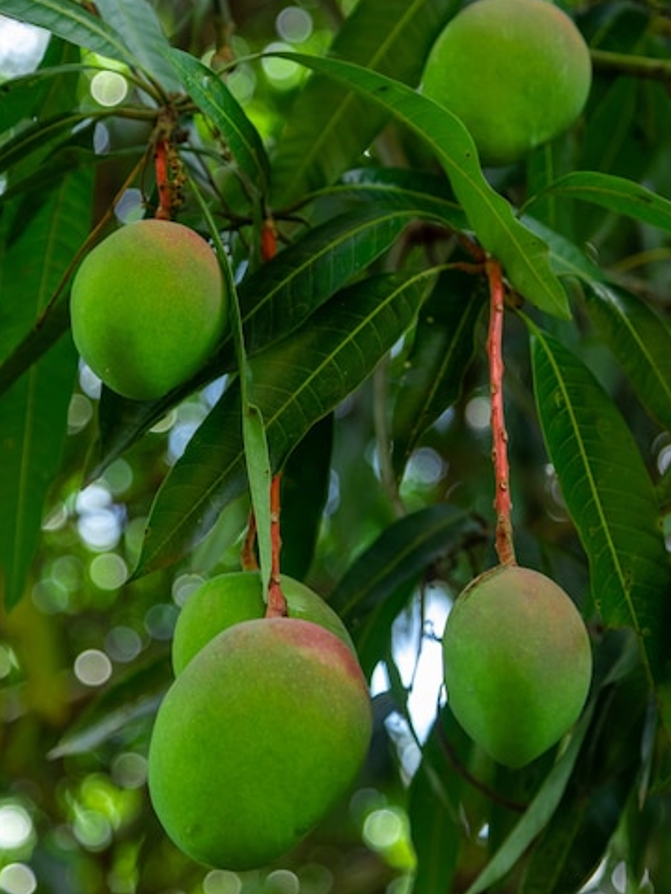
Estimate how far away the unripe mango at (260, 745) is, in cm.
70.5
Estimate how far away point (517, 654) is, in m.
0.809
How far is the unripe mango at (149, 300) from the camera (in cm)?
88.8
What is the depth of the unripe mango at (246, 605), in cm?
84.4
